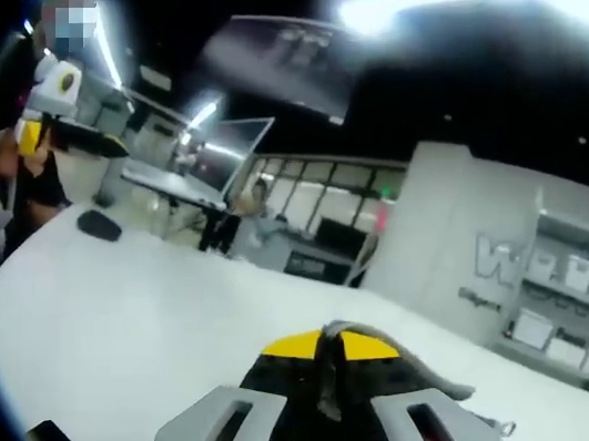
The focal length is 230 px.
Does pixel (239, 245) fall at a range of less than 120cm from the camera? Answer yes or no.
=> No
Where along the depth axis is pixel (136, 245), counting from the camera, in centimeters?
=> 39.4cm
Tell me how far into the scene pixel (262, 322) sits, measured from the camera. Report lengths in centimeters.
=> 34.7cm
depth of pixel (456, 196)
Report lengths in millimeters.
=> 2301mm
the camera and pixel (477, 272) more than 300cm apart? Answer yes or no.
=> No
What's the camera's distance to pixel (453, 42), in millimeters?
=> 1289mm
